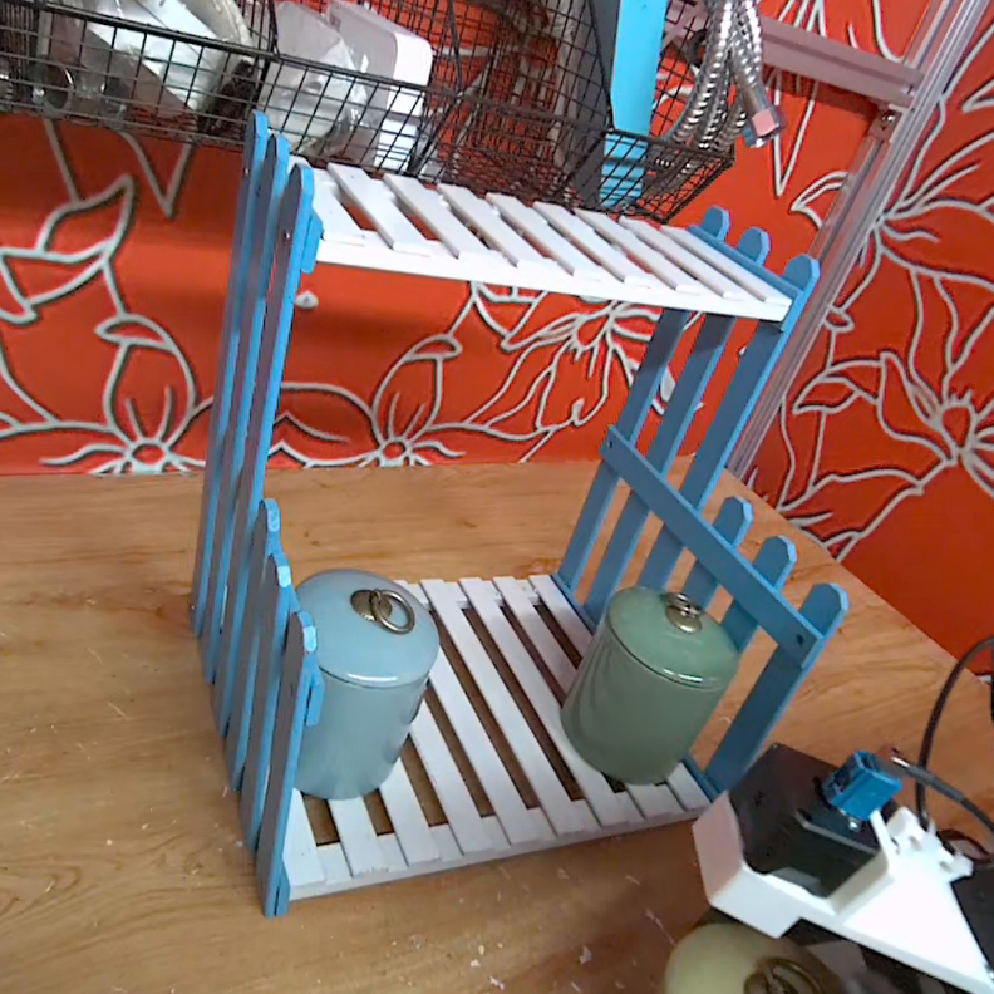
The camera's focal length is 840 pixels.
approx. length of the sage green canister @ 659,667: 11.0 cm
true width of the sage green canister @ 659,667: 7.6 cm
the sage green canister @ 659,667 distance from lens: 46.9 cm
